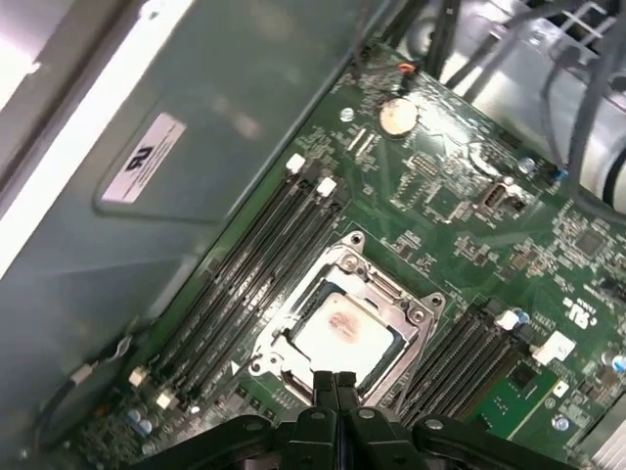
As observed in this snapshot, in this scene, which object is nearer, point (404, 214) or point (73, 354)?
point (73, 354)

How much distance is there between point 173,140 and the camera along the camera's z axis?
0.120 metres

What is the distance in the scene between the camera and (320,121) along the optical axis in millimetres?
218

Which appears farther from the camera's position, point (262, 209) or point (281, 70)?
point (262, 209)

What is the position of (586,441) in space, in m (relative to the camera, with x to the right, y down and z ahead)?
(0.148, 0.108, 0.206)

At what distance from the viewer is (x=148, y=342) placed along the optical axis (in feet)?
0.753

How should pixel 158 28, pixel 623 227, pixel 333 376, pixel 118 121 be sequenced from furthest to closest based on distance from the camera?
pixel 623 227 > pixel 333 376 > pixel 118 121 > pixel 158 28

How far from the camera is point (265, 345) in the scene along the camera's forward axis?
22.2cm

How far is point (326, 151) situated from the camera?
0.717ft

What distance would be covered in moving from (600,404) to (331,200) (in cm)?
18.2

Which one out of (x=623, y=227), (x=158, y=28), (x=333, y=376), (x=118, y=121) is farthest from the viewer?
(x=623, y=227)

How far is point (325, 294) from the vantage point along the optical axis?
8.48 inches

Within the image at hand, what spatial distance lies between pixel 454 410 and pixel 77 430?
0.720 ft

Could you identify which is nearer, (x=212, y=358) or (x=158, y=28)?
(x=158, y=28)

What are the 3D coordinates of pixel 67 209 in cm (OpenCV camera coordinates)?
(-6.2, -0.8, 9.8)

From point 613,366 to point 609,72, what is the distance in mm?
147

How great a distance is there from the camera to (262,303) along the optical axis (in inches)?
8.76

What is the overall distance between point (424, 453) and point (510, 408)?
10.7 cm

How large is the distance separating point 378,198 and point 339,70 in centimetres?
7.3

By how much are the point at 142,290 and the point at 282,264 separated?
74 millimetres

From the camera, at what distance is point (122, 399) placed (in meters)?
0.233

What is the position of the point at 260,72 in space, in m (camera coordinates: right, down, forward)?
(-0.018, -0.060, 0.139)

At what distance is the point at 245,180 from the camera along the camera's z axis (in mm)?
206
